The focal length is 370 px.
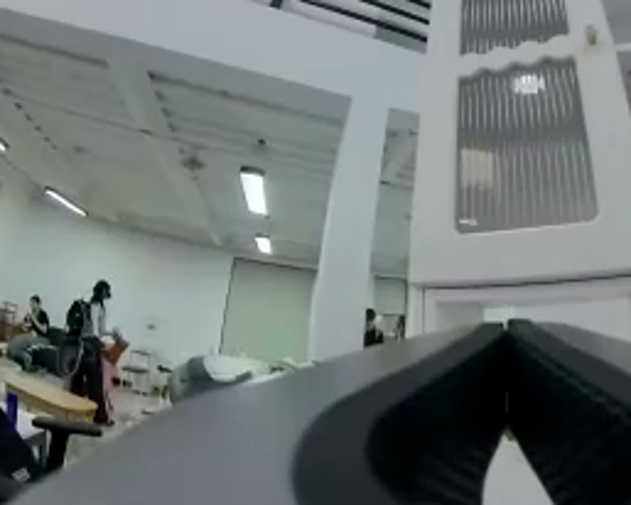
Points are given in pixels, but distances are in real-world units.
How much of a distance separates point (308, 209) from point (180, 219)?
88.12 inches

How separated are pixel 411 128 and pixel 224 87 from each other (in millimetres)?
1165

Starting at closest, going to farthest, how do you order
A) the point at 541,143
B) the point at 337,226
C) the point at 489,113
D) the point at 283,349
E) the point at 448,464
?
the point at 448,464, the point at 541,143, the point at 489,113, the point at 337,226, the point at 283,349

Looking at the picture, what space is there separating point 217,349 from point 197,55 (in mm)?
5156

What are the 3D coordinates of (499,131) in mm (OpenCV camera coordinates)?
(231, -155, 427)

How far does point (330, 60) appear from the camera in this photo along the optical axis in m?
2.015

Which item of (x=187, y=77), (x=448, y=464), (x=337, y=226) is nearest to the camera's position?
(x=448, y=464)

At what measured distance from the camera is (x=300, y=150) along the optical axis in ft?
10.627

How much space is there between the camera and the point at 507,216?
0.403m

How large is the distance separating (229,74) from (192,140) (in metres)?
1.445

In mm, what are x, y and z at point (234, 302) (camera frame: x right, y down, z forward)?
(-1281, 796, 6529)

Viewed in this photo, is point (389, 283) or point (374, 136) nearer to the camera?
point (374, 136)

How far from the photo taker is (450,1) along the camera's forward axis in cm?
53.0

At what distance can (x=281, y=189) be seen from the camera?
13.342ft

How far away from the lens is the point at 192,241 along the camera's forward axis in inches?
259.24

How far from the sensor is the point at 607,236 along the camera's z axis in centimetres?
31.9

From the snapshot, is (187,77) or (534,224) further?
(187,77)

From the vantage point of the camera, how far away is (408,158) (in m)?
2.865

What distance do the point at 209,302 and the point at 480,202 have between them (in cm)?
642.9

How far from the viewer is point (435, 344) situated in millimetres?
101

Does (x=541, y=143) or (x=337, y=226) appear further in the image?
(x=337, y=226)

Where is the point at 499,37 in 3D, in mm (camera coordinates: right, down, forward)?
(257, -326, 452)

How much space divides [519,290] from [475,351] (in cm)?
35.8
